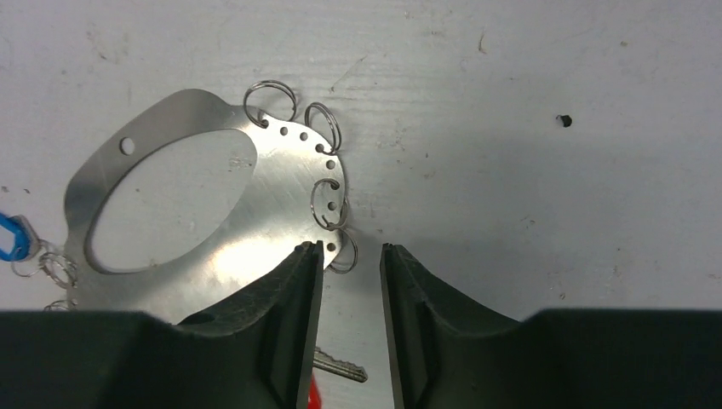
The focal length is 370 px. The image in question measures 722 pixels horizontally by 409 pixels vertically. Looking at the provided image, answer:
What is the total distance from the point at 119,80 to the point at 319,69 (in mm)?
102

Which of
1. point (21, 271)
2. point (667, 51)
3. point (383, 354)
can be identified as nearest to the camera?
point (667, 51)

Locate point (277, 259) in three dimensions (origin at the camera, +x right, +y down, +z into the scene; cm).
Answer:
(-4.0, 2.8, 18.4)

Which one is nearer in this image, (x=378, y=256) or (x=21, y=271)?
(x=378, y=256)

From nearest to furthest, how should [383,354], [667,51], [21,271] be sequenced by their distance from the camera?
[667,51] → [383,354] → [21,271]

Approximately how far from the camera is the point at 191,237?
7.45 inches

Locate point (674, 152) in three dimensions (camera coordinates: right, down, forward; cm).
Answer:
(13.0, -2.1, 15.0)

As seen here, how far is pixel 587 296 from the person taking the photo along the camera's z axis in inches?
6.49

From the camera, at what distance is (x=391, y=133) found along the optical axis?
0.166 meters

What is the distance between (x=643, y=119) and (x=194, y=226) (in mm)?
209

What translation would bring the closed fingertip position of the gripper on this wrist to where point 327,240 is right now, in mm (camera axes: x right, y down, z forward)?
(-12, -1, 29)

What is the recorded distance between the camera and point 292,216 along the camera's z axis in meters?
0.179

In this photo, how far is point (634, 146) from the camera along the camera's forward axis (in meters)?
0.152

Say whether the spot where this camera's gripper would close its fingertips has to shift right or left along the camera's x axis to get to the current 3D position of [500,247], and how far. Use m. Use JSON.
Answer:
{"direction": "right", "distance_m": 0.067}

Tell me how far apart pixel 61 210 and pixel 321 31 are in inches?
6.66

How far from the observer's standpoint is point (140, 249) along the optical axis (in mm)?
195

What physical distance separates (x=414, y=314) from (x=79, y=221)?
20.2cm

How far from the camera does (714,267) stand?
0.155 meters

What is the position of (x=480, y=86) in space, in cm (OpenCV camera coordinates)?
(5.2, -5.0, 15.7)

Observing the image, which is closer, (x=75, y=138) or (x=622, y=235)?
(x=622, y=235)

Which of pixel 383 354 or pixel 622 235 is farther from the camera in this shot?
pixel 383 354

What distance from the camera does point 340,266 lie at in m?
0.180

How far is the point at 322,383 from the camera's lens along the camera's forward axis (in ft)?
0.632

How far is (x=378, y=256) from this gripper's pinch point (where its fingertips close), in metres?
0.030

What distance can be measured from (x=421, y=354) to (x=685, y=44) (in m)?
0.164

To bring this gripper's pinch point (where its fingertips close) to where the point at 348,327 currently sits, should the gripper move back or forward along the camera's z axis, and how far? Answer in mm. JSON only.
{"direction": "forward", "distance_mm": 36}

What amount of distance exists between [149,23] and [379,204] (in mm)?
139
